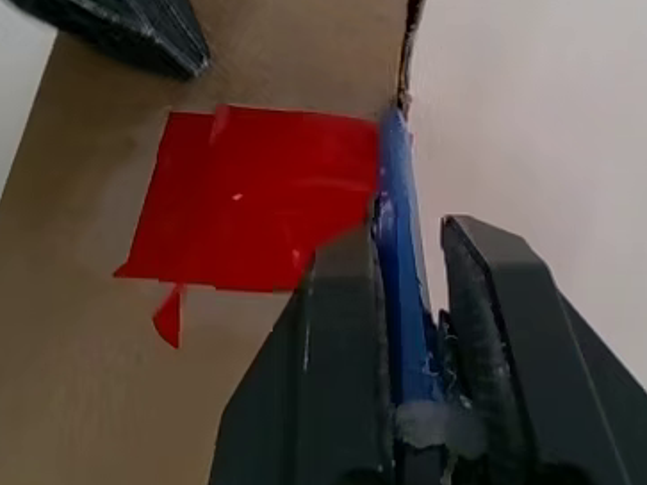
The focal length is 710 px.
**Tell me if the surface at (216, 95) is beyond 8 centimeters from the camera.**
yes

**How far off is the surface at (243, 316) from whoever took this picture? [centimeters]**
Estimated at 14.2 centimeters.

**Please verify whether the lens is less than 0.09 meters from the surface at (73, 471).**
no

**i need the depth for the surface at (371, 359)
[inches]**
Estimated at 2.6 inches.

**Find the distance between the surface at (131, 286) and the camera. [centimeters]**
14.5 centimeters, roughly.

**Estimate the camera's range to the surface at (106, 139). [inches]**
Maybe 6.3 inches.

